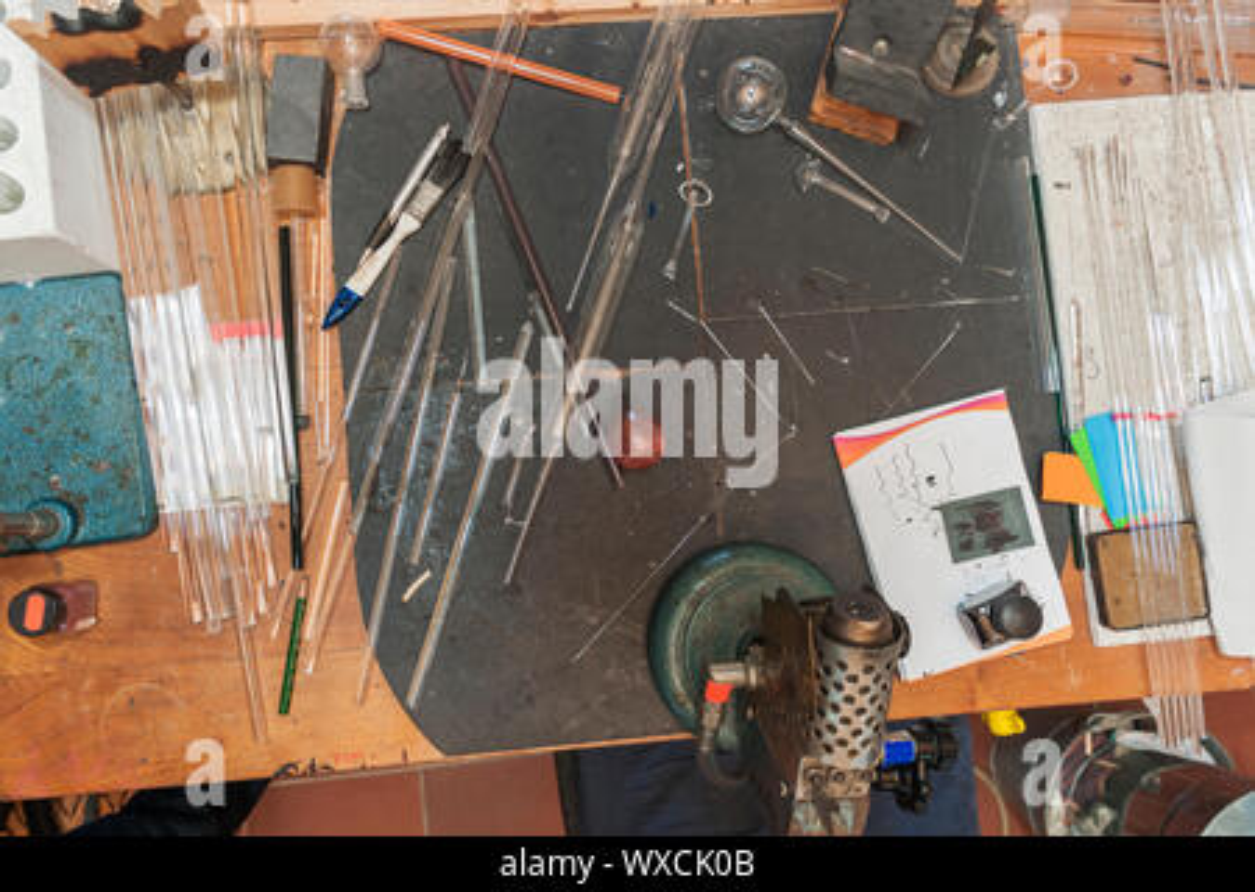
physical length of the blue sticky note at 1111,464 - 9.6 centimetres
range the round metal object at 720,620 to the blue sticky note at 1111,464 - 35.0 centimetres
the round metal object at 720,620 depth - 78.8 centimetres
